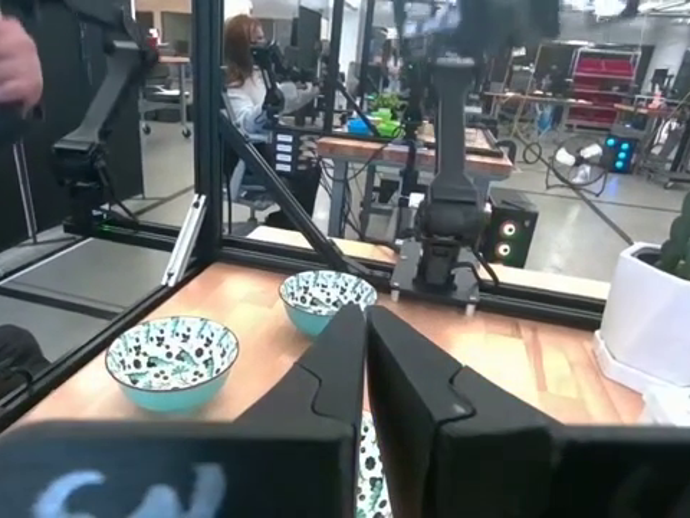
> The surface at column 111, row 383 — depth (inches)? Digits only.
19.3
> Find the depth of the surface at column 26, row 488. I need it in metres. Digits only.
0.036
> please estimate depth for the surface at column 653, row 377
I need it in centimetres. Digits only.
56.8
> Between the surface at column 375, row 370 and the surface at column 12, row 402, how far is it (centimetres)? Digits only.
47.3
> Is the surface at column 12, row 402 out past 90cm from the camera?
No
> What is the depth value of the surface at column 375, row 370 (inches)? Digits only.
3.6
